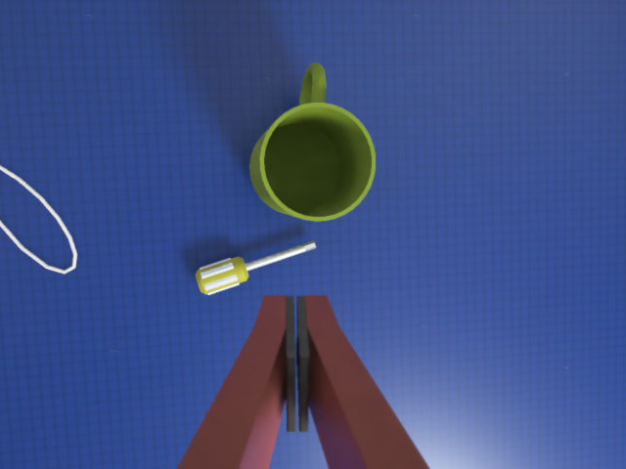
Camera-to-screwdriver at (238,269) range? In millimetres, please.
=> Roughly 462 millimeters from the viewpoint.
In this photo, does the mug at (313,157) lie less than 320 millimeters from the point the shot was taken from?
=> no
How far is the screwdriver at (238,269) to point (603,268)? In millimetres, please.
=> Roughly 355 millimeters.
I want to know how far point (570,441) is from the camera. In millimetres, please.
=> Estimated at 558 millimeters.
